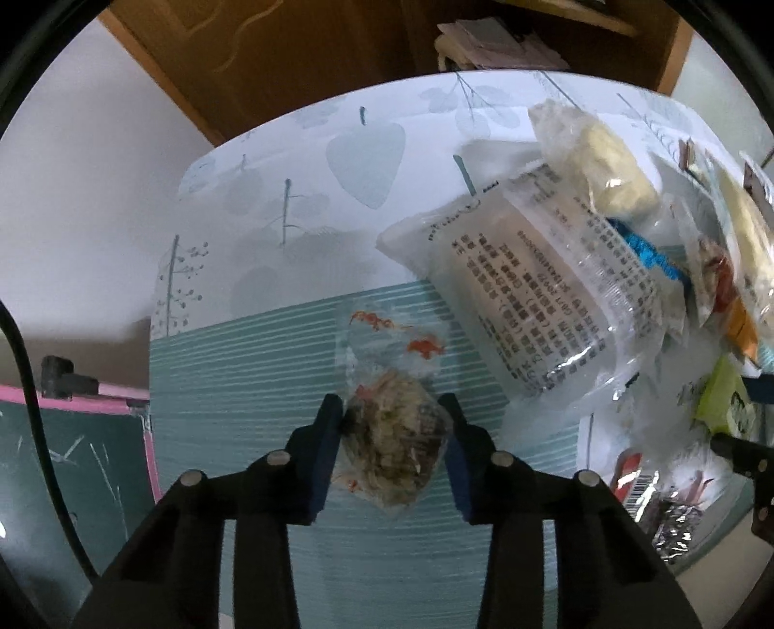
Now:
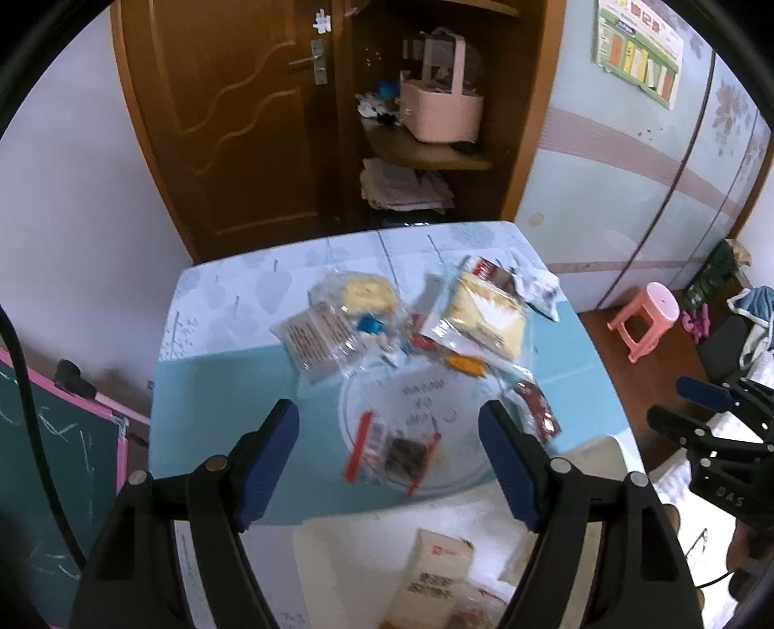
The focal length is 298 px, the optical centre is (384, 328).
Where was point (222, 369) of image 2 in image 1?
[269, 356]
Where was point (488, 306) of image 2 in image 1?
[765, 243]
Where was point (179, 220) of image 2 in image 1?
[208, 128]
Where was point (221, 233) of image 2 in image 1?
hidden
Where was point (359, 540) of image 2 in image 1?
out of view
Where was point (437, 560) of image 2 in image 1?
out of view
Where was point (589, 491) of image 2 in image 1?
on the gripper
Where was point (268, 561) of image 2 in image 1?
out of view
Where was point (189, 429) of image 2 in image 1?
hidden
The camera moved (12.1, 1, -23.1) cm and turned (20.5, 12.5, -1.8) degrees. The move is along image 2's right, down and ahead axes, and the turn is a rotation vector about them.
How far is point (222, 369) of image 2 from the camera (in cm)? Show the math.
In image 1: (269, 356)
Lens distortion: too large to triangulate
Depth by eye ≈ 35.8 cm
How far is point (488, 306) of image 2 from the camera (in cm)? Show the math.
In image 1: (765, 243)
Lens distortion: too large to triangulate
Depth by eye ≈ 36.1 cm
